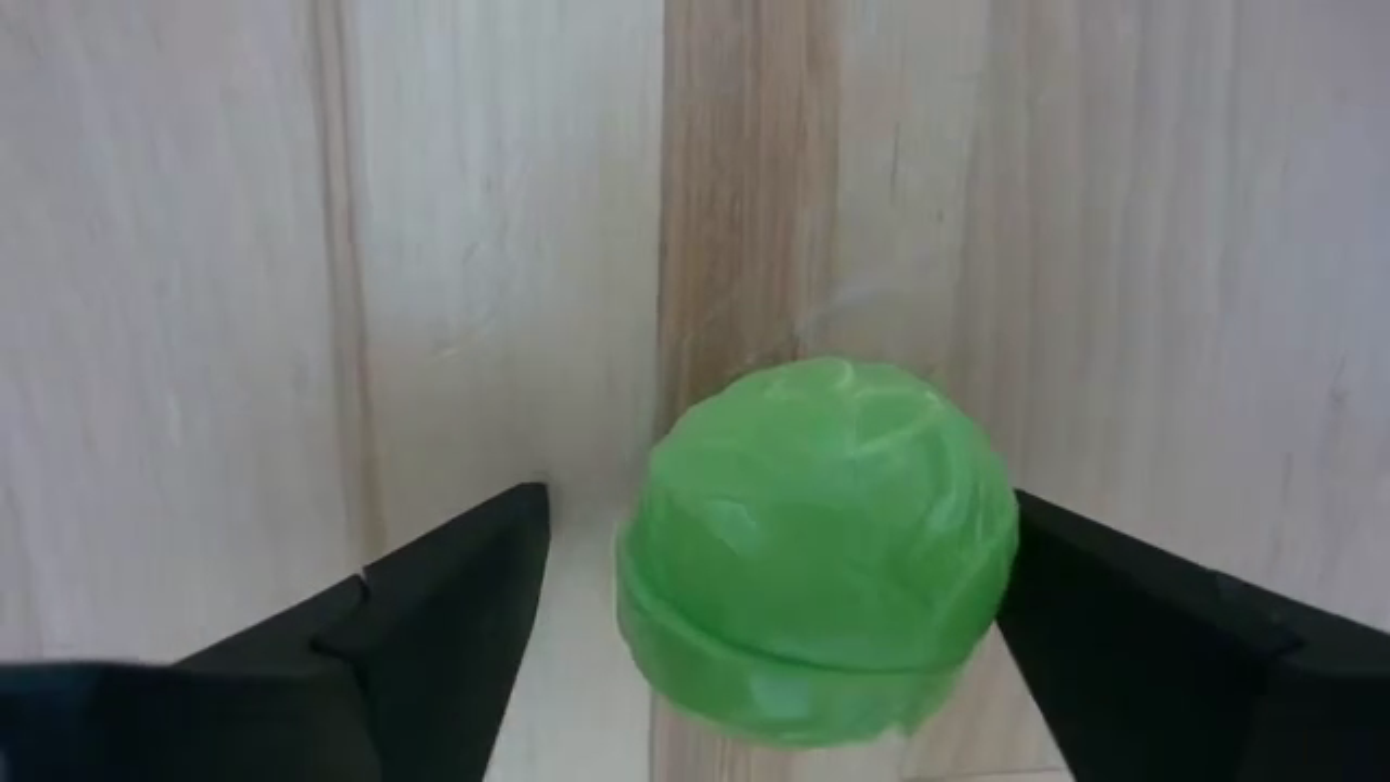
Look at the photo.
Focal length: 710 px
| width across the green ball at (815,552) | 44 millimeters. |
